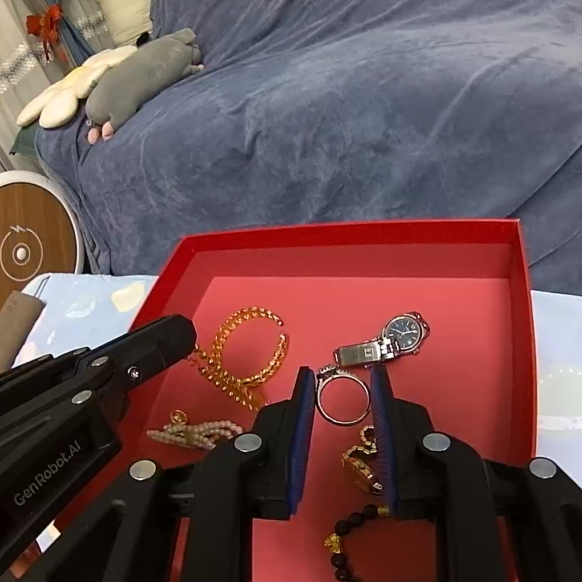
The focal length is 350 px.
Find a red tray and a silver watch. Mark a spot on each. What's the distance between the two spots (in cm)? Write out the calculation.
Red tray: at (335, 283), depth ≈ 24.3 cm
Silver watch: at (402, 337), depth ≈ 19.3 cm
Gap across the image ≈ 4.9 cm
Depth gap = 24.3 − 19.3 = 5.0 cm
Straight-line distance = √(gap across the image² + depth gap²) = √(4.9² + 5.0²) = 7.0 cm
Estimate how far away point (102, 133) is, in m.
0.832
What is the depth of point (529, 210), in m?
0.535
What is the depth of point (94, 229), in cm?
95.4
